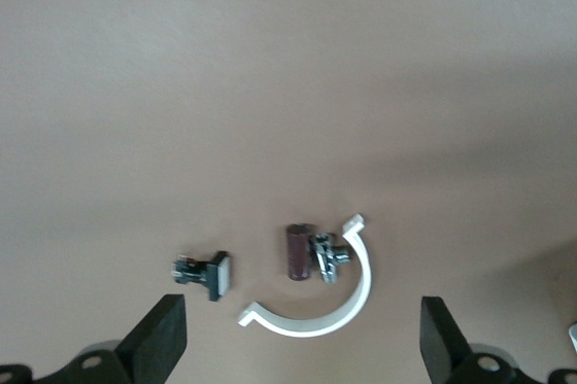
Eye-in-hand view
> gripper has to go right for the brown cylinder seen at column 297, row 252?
no
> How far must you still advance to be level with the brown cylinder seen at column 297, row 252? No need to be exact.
Close to 0.29 metres.
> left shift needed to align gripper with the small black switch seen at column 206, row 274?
yes
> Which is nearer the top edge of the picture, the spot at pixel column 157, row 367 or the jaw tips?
The jaw tips are closer to the top edge than the spot at pixel column 157, row 367.
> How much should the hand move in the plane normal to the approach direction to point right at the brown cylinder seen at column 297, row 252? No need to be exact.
In the gripper's frame, pointing the fingers straight at the brown cylinder seen at column 297, row 252 calls for a shift of 0.03 metres to the left and 0.06 metres down.
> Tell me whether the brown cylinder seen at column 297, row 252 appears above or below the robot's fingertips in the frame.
In the frame, the brown cylinder seen at column 297, row 252 is above the robot's fingertips.
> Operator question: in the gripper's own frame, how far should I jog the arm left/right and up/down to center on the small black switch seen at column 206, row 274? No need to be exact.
It's 0.13 metres to the left and 0.09 metres down in the gripper's frame.
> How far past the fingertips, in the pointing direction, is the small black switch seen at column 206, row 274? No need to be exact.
0.29 metres in the pointing direction.
